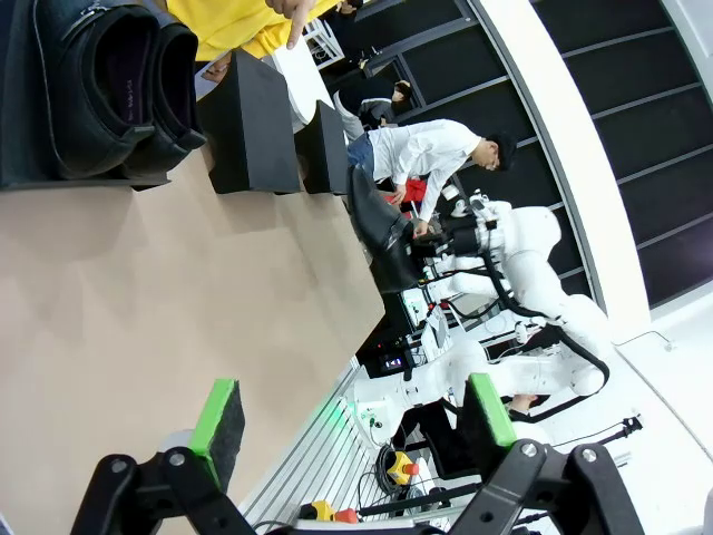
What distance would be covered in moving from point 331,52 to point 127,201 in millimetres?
3901

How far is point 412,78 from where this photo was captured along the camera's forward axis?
433.4 centimetres

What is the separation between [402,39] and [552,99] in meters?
1.870

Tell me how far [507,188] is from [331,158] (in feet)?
12.414

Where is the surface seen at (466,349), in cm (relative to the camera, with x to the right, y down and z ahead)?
(30.8, 21.0, 108.6)

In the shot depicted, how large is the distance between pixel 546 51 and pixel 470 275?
10.566 feet

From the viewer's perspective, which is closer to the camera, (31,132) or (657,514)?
(31,132)

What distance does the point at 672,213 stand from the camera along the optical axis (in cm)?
360.0

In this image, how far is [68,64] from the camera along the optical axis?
0.217 meters

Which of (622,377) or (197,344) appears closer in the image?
(197,344)

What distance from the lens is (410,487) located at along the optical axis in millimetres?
1187

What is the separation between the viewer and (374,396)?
1.114 meters

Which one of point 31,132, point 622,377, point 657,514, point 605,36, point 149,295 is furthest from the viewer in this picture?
point 605,36

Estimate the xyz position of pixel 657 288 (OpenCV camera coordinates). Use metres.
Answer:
(3.537, 0.167, 3.809)

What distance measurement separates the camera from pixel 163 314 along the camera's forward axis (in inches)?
16.42

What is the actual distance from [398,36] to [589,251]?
331.5 cm

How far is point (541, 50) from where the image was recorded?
11.996ft

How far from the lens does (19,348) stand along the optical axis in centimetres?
23.8

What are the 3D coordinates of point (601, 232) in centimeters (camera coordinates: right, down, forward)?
(266.4, -45.0, 382.5)

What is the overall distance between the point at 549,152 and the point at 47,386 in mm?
4599

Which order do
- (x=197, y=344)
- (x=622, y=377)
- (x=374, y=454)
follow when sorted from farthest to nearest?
(x=622, y=377)
(x=374, y=454)
(x=197, y=344)

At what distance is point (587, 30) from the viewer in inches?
136.12

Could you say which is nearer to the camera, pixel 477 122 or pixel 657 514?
pixel 657 514
